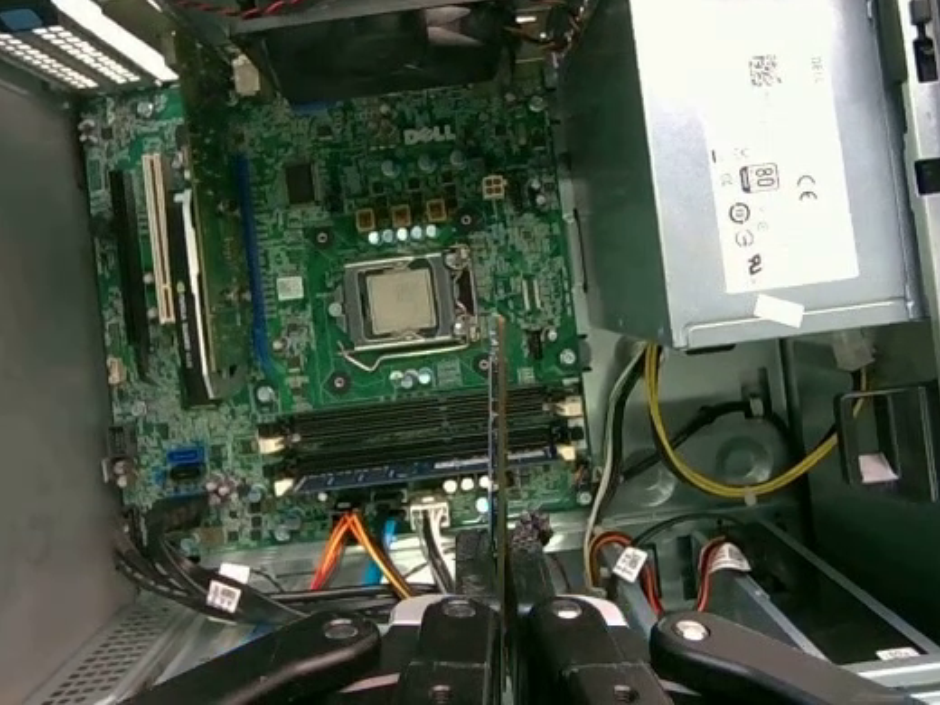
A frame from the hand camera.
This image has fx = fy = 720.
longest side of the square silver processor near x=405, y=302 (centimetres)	6.7
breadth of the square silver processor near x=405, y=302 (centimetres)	4.7
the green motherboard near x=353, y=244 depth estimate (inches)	14.6
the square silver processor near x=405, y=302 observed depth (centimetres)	36.4
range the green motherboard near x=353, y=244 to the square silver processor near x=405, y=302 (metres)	0.041
